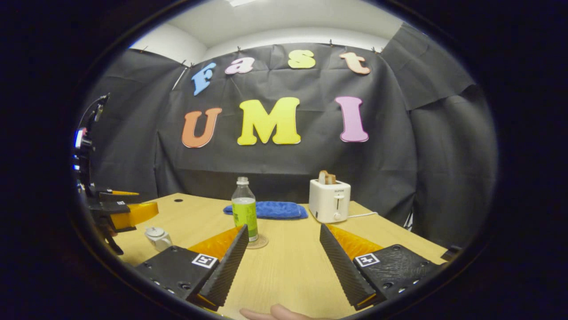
<question>whether the point at x=224, y=201 is farther from the viewer than the point at x=206, y=257
A: Yes
B: No</question>
<answer>A</answer>
<question>Are the camera and the point at x=242, y=97 separated by more than 40 cm?
A: No
B: Yes</question>
<answer>B</answer>
<question>Camera-to-point at x=330, y=197 range?
A: 78.2 cm
B: 46.1 cm
C: 132.7 cm</question>
<answer>B</answer>
<question>Range to the point at x=262, y=175?
A: 135.0 cm
B: 74.2 cm
C: 40.8 cm</question>
<answer>B</answer>
<question>What's the distance to the point at x=302, y=191 from the camera position?
A: 71.6 cm
B: 148.4 cm</question>
<answer>A</answer>
